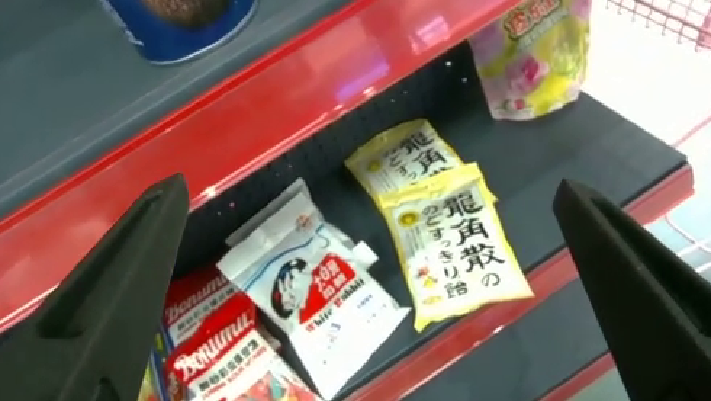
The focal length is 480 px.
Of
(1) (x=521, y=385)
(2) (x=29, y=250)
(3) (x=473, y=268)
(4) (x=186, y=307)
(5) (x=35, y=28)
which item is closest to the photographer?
(2) (x=29, y=250)

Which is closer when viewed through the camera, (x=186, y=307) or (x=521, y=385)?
(x=186, y=307)

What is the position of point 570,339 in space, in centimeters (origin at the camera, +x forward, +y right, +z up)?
(88.2, 39.3, -25.5)

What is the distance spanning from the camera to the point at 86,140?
205mm

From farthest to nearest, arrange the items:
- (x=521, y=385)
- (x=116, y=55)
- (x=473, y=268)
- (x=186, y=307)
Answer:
(x=521, y=385) > (x=186, y=307) > (x=473, y=268) > (x=116, y=55)

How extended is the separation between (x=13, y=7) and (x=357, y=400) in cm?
47.8

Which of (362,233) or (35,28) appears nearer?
(35,28)

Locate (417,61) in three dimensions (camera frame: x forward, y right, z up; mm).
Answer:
(231, 29, 65)

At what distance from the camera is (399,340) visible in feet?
1.787

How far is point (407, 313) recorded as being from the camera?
1.816 ft

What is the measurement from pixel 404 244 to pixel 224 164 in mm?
397

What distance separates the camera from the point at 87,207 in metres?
0.204

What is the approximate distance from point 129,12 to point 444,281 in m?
0.432

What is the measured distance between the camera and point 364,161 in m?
0.687

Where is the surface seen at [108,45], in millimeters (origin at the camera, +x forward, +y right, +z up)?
(255, -133, 83)

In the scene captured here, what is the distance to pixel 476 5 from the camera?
231 millimetres

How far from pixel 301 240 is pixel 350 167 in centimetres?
14.9

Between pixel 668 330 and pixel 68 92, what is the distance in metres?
0.261

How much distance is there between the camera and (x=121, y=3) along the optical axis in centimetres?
20.2

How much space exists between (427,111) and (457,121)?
5.0cm

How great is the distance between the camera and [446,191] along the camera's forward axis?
61.7cm

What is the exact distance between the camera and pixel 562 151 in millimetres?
635

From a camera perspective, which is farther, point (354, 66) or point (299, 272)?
point (299, 272)
